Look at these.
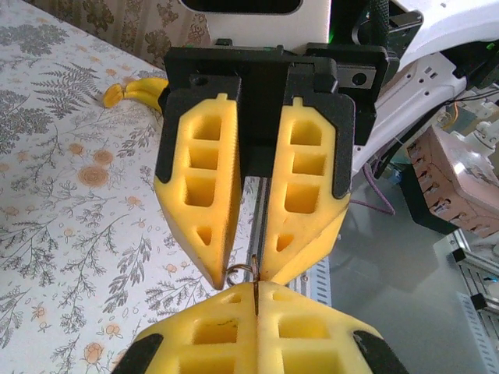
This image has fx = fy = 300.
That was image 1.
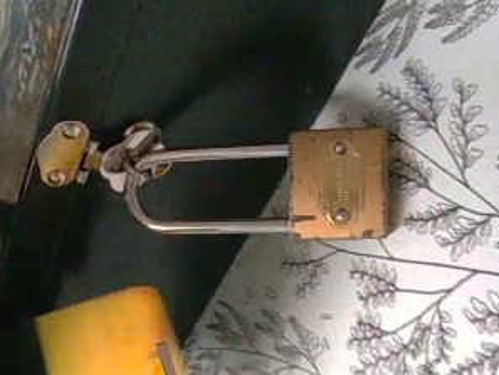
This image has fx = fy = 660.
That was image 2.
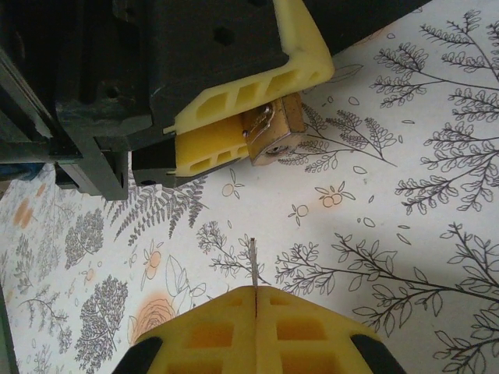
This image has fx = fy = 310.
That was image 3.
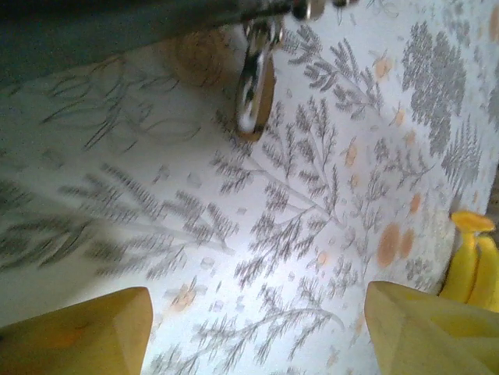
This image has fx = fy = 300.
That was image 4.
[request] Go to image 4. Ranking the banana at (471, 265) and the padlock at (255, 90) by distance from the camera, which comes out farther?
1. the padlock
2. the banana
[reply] 2. the banana
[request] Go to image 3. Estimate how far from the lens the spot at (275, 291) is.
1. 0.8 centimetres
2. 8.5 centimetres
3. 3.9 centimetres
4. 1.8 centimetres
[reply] 2. 8.5 centimetres
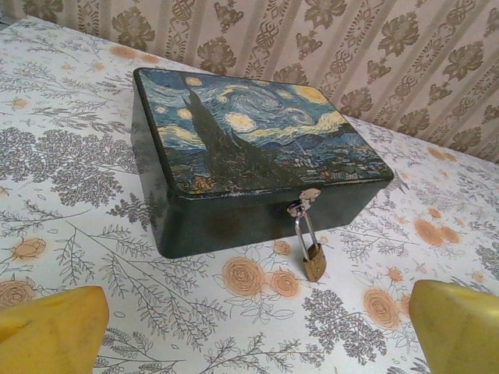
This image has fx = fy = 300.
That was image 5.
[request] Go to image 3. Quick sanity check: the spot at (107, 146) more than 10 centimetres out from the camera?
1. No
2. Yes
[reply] 1. No
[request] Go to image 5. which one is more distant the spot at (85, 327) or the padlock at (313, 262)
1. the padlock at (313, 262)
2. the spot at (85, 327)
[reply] 1. the padlock at (313, 262)
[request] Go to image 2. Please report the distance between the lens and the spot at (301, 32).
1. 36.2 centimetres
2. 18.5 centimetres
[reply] 2. 18.5 centimetres
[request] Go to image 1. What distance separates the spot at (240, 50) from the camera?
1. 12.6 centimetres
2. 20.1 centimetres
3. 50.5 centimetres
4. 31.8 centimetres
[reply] 1. 12.6 centimetres
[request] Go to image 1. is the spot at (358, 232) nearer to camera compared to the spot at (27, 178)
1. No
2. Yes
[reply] 1. No
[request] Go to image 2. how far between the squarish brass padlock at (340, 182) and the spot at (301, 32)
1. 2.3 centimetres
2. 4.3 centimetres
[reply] 2. 4.3 centimetres
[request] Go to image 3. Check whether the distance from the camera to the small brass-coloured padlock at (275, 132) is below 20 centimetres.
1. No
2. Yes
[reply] 2. Yes
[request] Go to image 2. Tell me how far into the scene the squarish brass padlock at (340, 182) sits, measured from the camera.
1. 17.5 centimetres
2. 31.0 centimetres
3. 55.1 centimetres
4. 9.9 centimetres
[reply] 1. 17.5 centimetres
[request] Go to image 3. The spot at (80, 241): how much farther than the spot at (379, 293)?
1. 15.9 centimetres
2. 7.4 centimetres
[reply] 1. 15.9 centimetres
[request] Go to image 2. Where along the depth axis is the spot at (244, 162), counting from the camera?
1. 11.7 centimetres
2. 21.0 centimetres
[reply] 2. 21.0 centimetres
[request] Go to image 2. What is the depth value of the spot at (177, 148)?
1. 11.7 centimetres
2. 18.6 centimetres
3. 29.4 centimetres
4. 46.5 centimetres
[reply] 2. 18.6 centimetres
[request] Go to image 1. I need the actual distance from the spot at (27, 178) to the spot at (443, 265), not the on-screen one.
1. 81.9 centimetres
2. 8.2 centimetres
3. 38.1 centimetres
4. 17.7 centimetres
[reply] 1. 81.9 centimetres
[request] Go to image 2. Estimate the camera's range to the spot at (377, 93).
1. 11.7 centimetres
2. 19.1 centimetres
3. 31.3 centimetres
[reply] 2. 19.1 centimetres
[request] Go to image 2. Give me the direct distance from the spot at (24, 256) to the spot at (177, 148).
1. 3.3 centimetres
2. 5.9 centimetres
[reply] 2. 5.9 centimetres
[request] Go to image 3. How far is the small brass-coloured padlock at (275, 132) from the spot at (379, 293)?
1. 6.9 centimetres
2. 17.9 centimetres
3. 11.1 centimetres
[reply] 1. 6.9 centimetres
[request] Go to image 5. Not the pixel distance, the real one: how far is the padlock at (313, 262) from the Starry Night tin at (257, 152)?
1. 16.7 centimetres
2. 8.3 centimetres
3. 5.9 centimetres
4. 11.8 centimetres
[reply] 4. 11.8 centimetres
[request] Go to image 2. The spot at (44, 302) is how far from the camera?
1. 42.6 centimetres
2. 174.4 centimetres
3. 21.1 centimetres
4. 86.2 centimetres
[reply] 3. 21.1 centimetres
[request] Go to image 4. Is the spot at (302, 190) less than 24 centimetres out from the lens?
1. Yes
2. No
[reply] 1. Yes
